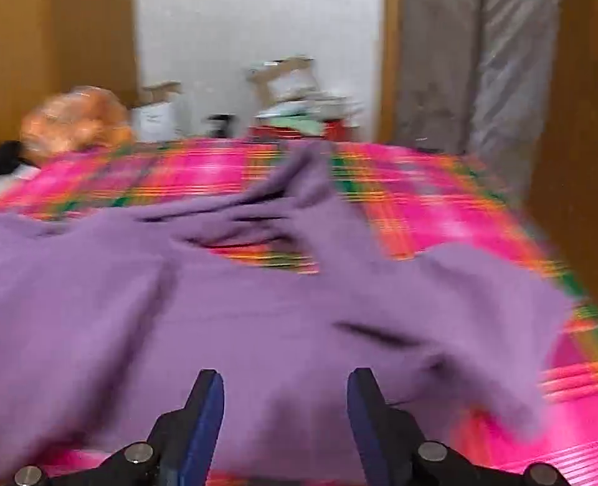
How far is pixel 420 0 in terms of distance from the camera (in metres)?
1.332

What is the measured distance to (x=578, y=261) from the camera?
3.716ft

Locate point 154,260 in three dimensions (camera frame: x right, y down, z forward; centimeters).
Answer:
(-10.8, 1.2, 27.3)

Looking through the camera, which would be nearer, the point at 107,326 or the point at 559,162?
the point at 107,326

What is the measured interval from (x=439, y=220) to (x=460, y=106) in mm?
1462

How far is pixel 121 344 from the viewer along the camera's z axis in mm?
204

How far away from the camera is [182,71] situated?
137.7 cm

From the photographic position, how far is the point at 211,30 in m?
1.281

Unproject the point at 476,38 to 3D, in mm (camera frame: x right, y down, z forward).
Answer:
(791, -927, 1397)

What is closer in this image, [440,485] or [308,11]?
[440,485]

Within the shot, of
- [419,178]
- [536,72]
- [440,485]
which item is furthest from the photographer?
[536,72]

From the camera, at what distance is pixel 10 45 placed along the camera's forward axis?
0.780 m

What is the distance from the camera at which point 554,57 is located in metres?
1.348

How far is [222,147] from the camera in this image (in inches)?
22.66

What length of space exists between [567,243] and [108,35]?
74.13 inches

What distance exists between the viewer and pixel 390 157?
55.4cm

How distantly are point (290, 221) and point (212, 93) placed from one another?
126.0 centimetres

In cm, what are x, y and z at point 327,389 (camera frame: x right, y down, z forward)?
(1.6, 7.8, 19.6)

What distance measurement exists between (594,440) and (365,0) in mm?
1414

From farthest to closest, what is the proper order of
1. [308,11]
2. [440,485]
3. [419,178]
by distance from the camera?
[308,11] > [419,178] > [440,485]

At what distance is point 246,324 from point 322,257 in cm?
8.5

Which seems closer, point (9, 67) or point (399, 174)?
point (399, 174)

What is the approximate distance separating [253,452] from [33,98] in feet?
3.862
